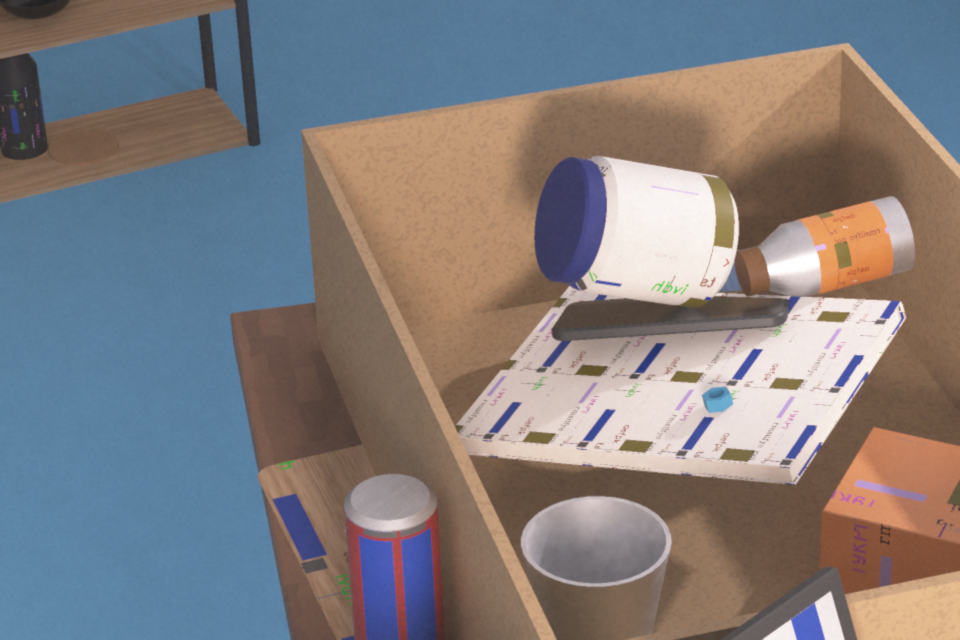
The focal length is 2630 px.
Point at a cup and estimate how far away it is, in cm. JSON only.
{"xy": [597, 556], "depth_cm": 158.8}
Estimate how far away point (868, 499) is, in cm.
158.0
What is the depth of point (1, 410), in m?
2.99
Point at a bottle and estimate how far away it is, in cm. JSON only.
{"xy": [829, 251], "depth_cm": 166.4}
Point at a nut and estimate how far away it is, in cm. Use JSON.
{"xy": [717, 399], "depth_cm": 159.3}
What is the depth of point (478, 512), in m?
1.42
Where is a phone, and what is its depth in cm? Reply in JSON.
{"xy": [667, 317], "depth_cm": 167.3}
